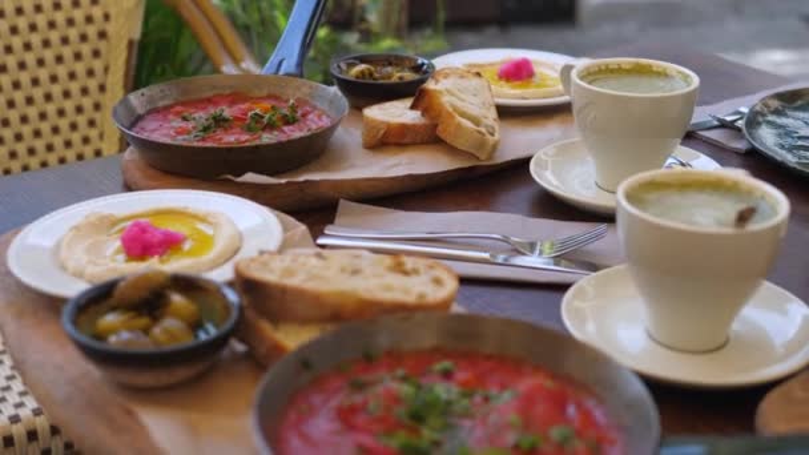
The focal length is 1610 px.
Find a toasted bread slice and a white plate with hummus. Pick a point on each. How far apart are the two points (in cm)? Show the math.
Toasted bread slice: pixel (342, 285), depth ~ 99.2 cm
White plate with hummus: pixel (145, 241), depth ~ 108.2 cm
Gap across the image ~ 13.8 cm
Depth gap = 108.2 - 99.2 = 9.0 cm
Straight-line distance = sqrt(gap across the image**2 + depth gap**2) = sqrt(13.8**2 + 9.0**2) = 16.5 cm
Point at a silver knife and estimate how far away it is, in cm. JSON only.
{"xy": [463, 254], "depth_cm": 112.7}
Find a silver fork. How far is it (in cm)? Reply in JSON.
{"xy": [514, 241], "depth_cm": 114.9}
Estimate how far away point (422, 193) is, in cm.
127.9
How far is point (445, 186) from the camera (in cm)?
129.0
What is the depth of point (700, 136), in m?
1.363
